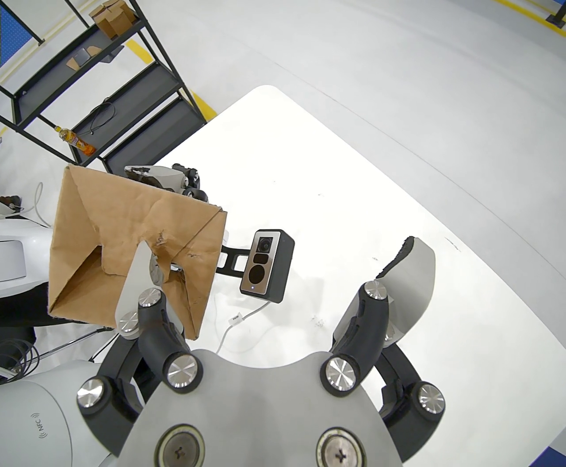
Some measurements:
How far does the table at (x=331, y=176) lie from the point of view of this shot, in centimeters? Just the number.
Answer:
48.4
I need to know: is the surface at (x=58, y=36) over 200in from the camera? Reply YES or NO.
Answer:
NO
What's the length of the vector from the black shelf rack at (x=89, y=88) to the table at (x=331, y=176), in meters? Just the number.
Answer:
2.809
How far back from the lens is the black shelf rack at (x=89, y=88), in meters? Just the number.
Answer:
2.038
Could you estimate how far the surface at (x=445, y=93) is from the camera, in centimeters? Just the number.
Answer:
121.5
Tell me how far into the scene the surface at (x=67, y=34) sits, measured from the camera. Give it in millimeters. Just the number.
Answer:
2449
